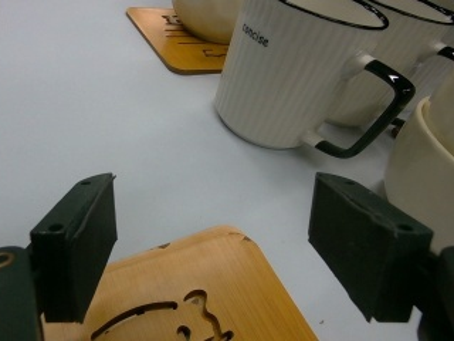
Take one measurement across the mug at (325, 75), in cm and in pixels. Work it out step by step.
Physical size ≈ 11.3 cm
Opposite edges: (225, 62), (414, 87)
Size in pixels = sqrt((414 - 225)^2 + (87 - 62)^2) = 191 px
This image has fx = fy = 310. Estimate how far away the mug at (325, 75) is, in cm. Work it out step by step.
Depth = focal length * physical size / size in pixels = 310 * 11.3 / 191 = 18.3 cm
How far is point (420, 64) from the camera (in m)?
0.231
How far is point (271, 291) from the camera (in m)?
0.142
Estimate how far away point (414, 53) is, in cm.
22.3
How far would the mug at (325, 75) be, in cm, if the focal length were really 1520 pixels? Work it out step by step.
Depth = focal length * physical size / size in pixels = 1520 * 11.3 / 191 = 89.9 cm
